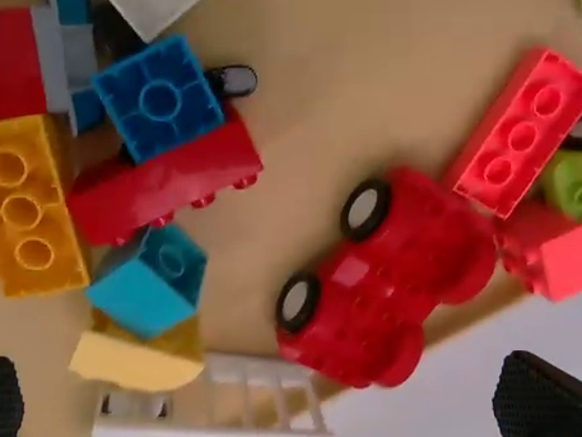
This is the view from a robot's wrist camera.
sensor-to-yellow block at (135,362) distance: 19.1 cm.
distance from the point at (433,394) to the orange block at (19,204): 22.6 cm.
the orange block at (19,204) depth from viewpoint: 17.4 cm.
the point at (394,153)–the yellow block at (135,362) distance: 13.6 cm.
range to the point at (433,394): 27.6 cm.
